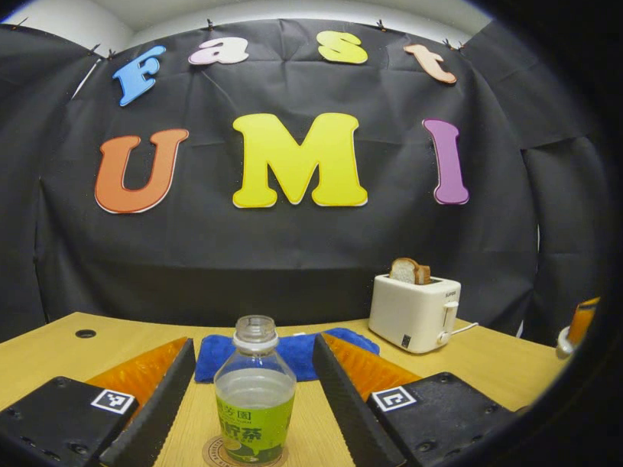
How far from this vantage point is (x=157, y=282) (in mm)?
476

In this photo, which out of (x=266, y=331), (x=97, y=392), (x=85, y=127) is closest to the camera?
(x=97, y=392)

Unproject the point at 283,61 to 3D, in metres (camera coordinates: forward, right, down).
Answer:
(0.578, -0.043, -0.611)

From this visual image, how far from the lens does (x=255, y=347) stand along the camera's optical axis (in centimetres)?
12.5

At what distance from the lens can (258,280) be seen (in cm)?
52.0

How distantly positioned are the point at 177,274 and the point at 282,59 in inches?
30.81

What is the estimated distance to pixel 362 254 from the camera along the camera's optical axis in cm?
56.9

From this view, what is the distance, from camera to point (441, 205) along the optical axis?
2.002 feet

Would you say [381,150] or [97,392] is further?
[381,150]

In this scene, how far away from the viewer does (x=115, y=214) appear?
18.24 inches

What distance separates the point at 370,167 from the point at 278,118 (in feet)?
0.885

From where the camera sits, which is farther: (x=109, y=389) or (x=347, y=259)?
(x=347, y=259)

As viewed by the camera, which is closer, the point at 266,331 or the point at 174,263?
the point at 266,331

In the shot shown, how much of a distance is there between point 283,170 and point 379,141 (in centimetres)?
28.5

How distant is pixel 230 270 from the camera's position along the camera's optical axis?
1.657ft

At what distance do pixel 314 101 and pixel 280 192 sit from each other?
1.065 feet

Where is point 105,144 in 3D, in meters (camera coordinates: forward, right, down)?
(0.479, -0.590, -0.317)

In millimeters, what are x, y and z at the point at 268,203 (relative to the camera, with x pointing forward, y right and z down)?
(530, -94, -76)

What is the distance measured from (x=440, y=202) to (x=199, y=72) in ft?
2.765

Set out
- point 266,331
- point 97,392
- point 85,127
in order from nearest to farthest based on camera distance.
point 97,392 < point 266,331 < point 85,127

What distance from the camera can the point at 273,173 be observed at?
0.539 metres

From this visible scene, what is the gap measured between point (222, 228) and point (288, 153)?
25.4 cm

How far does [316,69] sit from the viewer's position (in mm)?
596
